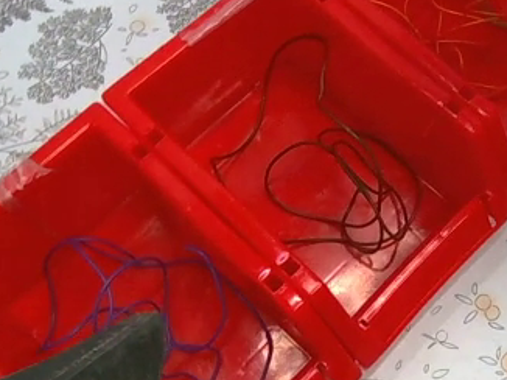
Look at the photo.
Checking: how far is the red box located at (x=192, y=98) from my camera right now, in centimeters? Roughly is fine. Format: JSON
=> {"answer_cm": 33}
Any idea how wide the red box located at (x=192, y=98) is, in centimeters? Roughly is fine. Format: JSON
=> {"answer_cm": 12}
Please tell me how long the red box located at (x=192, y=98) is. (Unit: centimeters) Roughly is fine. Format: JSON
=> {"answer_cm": 18}
